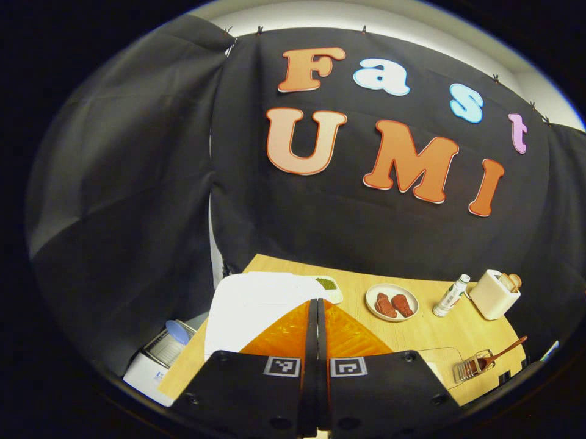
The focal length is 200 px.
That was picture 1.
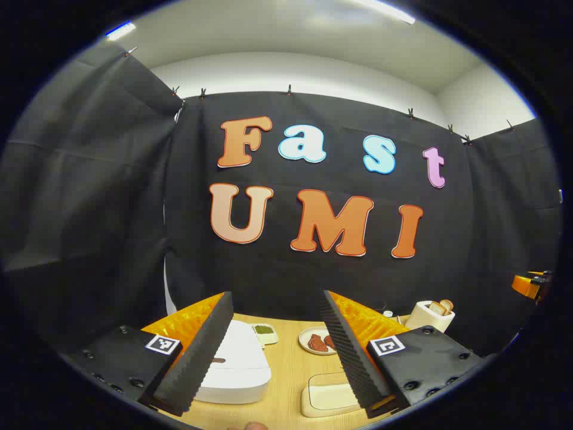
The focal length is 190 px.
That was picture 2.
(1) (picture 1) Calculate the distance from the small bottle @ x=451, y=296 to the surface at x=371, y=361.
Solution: Roughly 65.4 cm.
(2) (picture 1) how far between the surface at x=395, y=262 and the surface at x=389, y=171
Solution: I get 48.3 cm.
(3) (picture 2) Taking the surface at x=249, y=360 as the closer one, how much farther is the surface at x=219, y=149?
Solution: By about 60.2 cm.
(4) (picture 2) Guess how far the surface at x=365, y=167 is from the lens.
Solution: Approximately 88.1 cm.
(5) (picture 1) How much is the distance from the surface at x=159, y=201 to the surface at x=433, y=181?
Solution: I get 108.9 cm.
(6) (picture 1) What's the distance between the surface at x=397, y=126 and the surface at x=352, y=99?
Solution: Approximately 21.8 cm.
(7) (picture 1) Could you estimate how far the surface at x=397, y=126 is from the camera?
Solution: 59.6 cm or so.
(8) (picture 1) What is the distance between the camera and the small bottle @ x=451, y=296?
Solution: 43.7 cm.
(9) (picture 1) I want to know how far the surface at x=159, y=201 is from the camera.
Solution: Looks like 62.9 cm.
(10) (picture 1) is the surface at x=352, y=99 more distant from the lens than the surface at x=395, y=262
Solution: no
